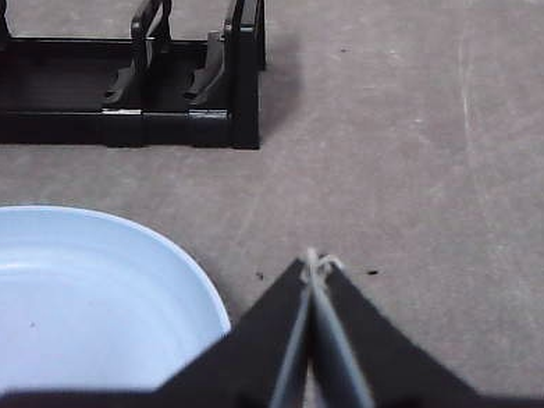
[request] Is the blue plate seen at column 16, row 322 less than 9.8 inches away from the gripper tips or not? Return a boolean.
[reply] true
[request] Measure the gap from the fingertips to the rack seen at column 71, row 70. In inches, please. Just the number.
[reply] 14.5
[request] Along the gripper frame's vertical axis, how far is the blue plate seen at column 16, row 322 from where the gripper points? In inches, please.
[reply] down 3.5
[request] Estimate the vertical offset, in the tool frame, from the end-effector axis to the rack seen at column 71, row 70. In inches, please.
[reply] down 1.3
